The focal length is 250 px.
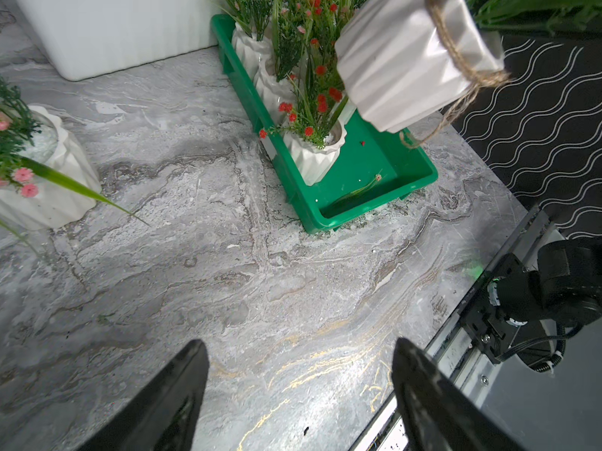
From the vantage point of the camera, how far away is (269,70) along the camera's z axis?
0.361 metres

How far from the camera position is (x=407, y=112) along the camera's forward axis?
17.7 cm

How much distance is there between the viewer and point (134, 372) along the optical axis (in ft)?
0.797

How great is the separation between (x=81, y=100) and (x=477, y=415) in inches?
18.47

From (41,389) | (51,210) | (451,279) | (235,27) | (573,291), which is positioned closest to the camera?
(41,389)

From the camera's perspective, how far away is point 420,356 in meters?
0.082

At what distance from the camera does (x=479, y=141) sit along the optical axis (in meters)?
0.612

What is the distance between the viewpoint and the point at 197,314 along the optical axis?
0.278 m

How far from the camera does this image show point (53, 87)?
1.061 ft

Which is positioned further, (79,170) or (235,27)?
(235,27)

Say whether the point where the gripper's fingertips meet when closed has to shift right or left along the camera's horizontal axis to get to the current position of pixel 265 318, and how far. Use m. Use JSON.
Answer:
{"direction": "left", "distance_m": 0.042}

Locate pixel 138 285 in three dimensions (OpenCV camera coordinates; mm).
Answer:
(-171, 59, 271)

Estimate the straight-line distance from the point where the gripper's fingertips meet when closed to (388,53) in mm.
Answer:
170

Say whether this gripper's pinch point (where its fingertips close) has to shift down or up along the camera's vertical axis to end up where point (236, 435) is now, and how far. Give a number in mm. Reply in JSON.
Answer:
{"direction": "down", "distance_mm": 140}

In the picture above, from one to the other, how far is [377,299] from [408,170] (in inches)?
8.69

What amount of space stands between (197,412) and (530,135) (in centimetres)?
72.9

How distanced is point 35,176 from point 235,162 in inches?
8.13

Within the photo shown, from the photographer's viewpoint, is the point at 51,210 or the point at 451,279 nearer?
the point at 51,210

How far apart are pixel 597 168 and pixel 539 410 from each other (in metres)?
0.431

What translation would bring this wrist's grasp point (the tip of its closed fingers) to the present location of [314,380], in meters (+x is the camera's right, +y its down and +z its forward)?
(0.014, 0.114, 0.191)

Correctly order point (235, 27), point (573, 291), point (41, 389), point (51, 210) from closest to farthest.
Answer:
point (41, 389)
point (51, 210)
point (573, 291)
point (235, 27)

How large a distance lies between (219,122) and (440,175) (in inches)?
16.84

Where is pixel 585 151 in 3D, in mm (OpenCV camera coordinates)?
(549, -134, 478)

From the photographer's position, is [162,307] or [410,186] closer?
[162,307]

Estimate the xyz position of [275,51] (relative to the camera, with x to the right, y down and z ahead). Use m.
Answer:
(-0.034, -0.223, 0.335)

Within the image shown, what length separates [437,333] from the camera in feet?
1.188

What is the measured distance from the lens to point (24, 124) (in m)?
0.212
